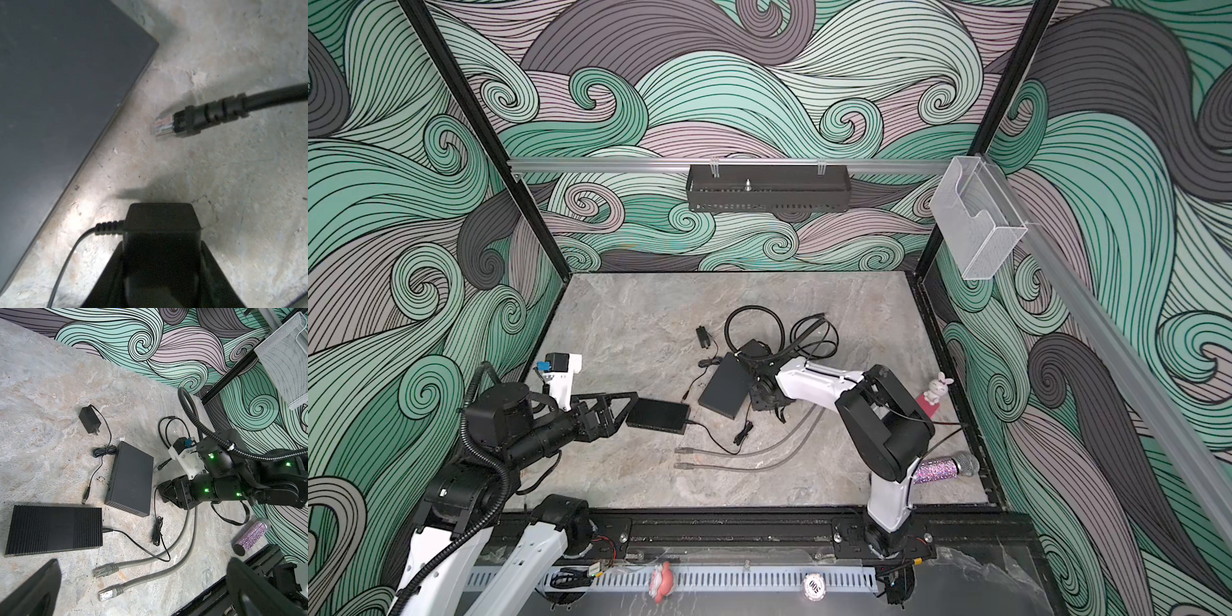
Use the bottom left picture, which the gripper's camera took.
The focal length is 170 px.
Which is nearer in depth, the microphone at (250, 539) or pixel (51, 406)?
Pixel (51, 406), I think.
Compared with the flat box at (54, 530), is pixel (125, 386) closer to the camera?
no
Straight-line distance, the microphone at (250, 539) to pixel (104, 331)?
Close to 30.9 inches.
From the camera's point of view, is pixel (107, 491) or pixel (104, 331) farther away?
That would be pixel (104, 331).
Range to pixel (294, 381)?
Roughly 25.5 inches from the viewpoint.
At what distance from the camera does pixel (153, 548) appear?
15.3 inches.
